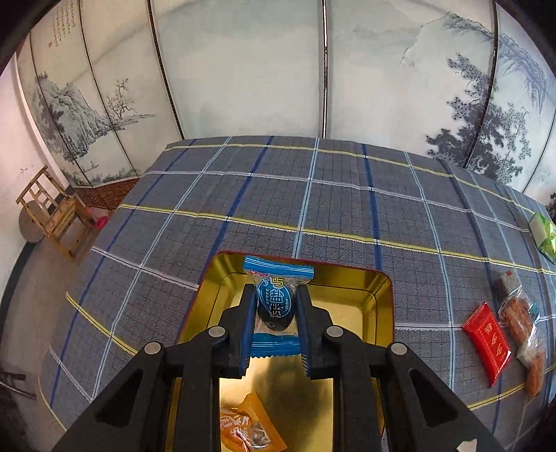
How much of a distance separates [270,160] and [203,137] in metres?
0.419

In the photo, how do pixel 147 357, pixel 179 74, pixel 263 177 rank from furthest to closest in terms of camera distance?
pixel 179 74, pixel 263 177, pixel 147 357

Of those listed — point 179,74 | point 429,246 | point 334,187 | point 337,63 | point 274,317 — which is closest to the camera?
point 274,317

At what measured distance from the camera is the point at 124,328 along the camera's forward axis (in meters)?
0.204

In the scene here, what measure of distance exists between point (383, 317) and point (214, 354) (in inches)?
6.59

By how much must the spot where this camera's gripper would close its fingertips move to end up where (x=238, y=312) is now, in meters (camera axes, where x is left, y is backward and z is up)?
(0.016, 0.043, 0.002)

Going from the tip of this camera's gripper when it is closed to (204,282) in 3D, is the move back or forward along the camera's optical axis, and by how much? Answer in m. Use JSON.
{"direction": "forward", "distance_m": 0.061}

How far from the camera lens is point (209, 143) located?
1.543 feet

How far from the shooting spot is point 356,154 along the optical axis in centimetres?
39.6

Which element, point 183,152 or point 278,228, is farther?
point 183,152

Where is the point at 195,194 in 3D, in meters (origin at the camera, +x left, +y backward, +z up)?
(0.141, -0.348, 0.073)

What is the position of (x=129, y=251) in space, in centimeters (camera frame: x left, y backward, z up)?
(23.4, -28.1, -2.4)

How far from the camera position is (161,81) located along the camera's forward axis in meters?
0.498

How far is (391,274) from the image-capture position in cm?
23.1

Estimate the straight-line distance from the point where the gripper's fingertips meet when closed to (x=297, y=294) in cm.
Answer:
2.8

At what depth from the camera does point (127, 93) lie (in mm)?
553

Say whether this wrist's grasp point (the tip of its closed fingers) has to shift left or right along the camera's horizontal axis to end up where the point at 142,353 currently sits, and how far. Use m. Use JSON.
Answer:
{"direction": "left", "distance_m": 0.046}

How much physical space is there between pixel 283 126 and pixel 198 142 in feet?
0.852

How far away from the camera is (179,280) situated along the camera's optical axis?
0.246 meters

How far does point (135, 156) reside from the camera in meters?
0.861

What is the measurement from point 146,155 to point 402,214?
3.423ft

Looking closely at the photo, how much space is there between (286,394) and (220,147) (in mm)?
475

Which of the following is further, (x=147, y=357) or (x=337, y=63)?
(x=337, y=63)

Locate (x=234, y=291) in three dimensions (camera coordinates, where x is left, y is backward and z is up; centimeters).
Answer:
(4.8, -23.5, -6.3)

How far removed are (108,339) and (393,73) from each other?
0.783 metres

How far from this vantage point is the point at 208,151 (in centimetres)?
44.6

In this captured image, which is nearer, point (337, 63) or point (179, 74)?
point (337, 63)
